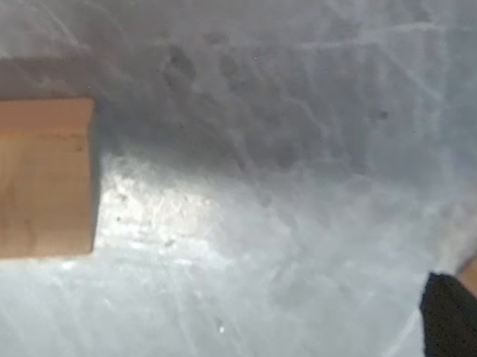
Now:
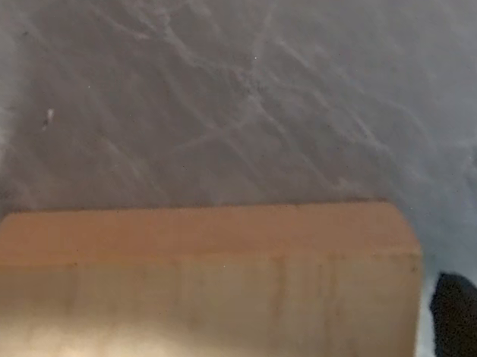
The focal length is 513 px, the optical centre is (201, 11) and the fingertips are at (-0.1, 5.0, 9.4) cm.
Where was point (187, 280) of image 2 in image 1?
out of view
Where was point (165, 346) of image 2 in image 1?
out of view
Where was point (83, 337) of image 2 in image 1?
out of view
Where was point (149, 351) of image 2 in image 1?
out of view
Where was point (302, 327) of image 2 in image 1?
out of view
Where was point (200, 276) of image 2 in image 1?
out of view
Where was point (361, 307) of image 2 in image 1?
[32, 187]
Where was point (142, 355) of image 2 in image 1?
out of view
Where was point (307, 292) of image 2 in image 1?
out of view
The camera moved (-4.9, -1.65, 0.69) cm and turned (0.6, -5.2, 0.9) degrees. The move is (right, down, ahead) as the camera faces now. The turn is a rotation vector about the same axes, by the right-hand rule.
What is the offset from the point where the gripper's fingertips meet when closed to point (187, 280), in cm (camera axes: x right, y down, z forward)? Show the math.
Same point in image 1: out of view, so can't triangulate
Depth by eye: about 8.6 cm
Right of the camera: about -0.2 cm
Down from the camera: about 4.3 cm
Offset = (right, down, depth) - fingertips = (-0.2, 4.3, 8.6) - (-0.1, 5.0, 9.4) = (-0.1, -0.7, -0.8) cm
Between the fingers? maybe
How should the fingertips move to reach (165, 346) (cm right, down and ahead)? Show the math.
Same point in image 1: out of view, so can't triangulate
Depth by eye: about 8.8 cm
Right of the camera: about -0.6 cm
Down from the camera: about 5.4 cm
Offset = (right, down, depth) - fingertips = (-0.6, 5.4, 8.8) - (-0.1, 5.0, 9.4) = (-0.5, 0.4, -0.6) cm
Between the fingers? yes
